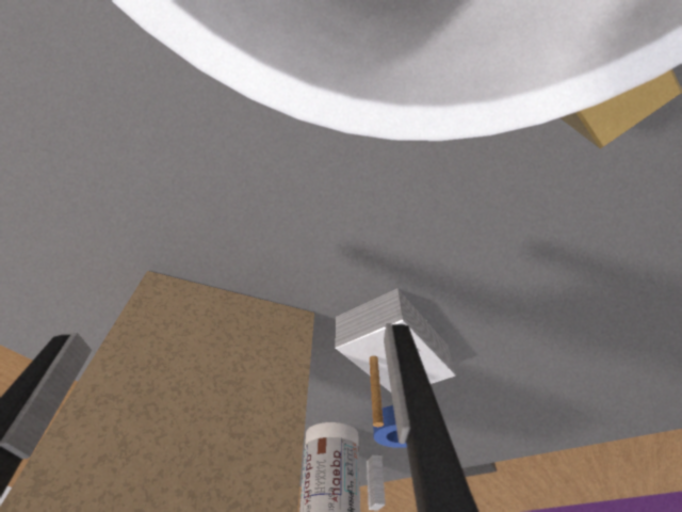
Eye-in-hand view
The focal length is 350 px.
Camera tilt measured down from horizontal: 49 degrees
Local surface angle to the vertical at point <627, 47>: 1 degree
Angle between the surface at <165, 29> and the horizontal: 0 degrees
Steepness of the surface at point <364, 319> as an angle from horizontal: 90 degrees
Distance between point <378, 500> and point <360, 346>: 271 mm
